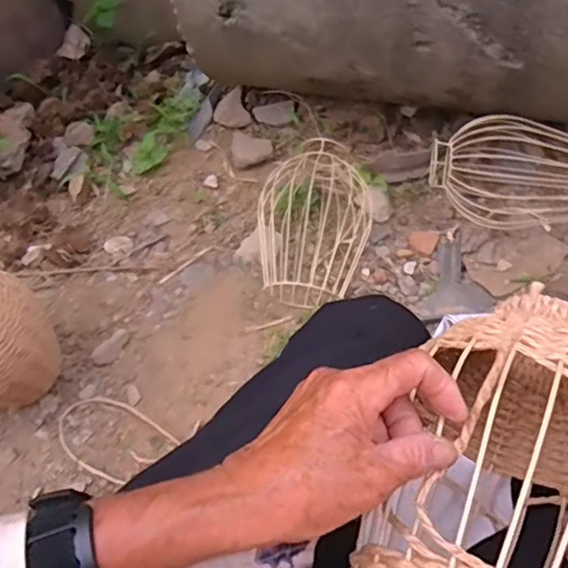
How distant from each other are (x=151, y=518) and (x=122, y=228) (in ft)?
2.838

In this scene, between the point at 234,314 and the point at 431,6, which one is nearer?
the point at 431,6

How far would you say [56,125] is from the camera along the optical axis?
1.195 metres

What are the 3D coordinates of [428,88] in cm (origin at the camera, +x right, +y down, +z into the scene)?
(23.0, -31.0, 91.5)

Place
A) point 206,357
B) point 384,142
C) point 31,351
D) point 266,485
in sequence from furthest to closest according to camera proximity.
point 384,142 → point 206,357 → point 31,351 → point 266,485

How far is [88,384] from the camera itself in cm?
91.7

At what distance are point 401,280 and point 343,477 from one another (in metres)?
0.706

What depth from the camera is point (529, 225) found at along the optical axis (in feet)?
3.216

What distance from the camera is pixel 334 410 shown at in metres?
0.299

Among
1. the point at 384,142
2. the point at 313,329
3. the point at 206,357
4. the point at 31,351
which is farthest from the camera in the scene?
the point at 384,142

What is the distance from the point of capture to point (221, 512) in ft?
0.913

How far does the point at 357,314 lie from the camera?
494 mm

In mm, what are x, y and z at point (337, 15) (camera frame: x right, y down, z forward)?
(78, -388, 832)

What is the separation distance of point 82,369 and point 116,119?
542mm

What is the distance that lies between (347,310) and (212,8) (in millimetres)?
622

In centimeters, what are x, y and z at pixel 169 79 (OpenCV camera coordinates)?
(-24.3, -43.4, 124.3)

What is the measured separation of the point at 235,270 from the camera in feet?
3.323

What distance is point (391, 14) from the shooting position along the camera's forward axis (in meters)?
0.816

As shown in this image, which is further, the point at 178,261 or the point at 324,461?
the point at 178,261

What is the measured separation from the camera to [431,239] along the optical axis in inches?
39.63

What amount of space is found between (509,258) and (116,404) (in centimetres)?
65.2

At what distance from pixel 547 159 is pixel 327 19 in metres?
0.470

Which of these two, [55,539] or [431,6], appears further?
[431,6]
